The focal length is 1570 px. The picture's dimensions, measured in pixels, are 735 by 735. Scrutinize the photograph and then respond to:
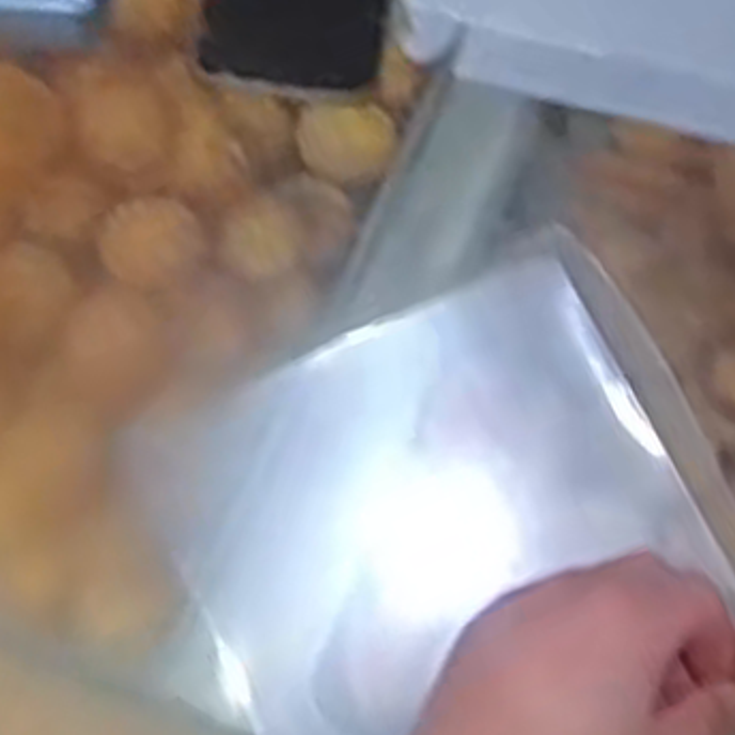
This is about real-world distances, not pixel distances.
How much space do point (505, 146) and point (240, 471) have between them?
0.814ft

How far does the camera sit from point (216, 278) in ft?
2.773

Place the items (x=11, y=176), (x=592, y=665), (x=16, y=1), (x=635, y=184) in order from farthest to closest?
(x=635, y=184)
(x=11, y=176)
(x=16, y=1)
(x=592, y=665)

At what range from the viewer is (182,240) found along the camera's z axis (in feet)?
2.721

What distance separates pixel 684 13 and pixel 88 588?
1.451 feet

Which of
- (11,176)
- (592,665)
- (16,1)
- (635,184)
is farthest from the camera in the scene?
(635,184)

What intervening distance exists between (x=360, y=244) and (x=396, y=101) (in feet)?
0.291

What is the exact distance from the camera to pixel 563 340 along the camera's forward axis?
883mm

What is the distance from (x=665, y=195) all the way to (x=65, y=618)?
1.346 feet

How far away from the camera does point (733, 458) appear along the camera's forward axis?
33.06 inches

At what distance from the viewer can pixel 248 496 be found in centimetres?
88.6

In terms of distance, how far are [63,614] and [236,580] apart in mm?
95

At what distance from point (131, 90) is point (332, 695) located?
331 millimetres

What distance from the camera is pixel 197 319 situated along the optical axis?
0.845 metres

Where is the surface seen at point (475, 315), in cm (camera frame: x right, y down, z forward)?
(6.1, -2.9, 88.2)

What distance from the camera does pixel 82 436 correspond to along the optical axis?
0.835 metres

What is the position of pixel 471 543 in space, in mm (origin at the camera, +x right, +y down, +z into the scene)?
(59, 100, 905)

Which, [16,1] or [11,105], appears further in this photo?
[11,105]

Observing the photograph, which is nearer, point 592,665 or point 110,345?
point 592,665

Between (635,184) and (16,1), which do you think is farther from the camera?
(635,184)

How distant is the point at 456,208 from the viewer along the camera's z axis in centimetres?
93.9

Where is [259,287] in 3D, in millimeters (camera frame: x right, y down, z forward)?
(-59, -44, 861)

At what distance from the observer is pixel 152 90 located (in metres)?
0.822
